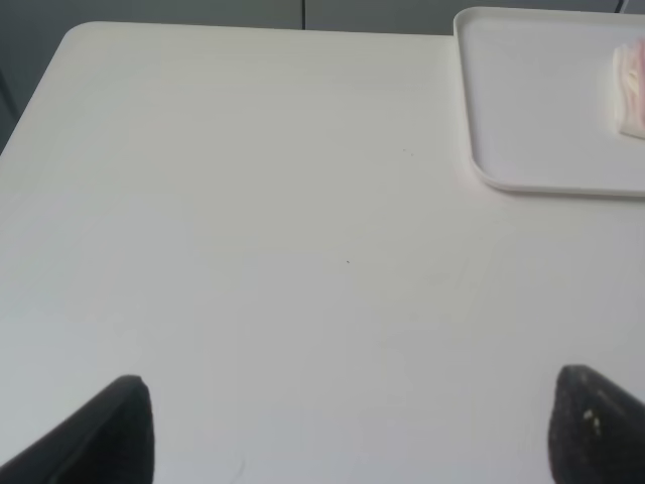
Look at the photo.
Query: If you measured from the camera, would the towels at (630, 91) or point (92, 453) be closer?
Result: Point (92, 453).
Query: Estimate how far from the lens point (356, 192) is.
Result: 51.8 cm.
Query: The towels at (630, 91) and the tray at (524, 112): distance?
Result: 10.2 cm.
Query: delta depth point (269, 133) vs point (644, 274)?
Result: 8.4 cm.
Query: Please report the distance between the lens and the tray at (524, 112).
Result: 60.4 cm.
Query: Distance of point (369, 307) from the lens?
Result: 43.9 cm.
